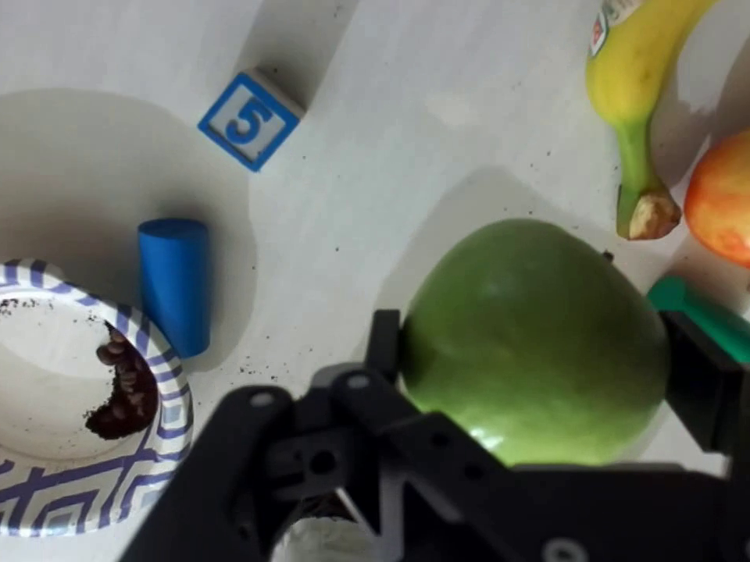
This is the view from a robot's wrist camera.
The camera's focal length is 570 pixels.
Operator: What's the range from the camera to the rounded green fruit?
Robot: 137 mm.
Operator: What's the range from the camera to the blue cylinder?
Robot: 257 mm.
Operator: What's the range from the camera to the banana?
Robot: 239 mm.
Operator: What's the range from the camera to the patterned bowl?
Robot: 299 mm.
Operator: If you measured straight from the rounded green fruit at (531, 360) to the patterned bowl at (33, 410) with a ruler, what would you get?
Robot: 284 mm.
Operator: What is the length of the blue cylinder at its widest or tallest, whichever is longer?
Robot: 64 mm.
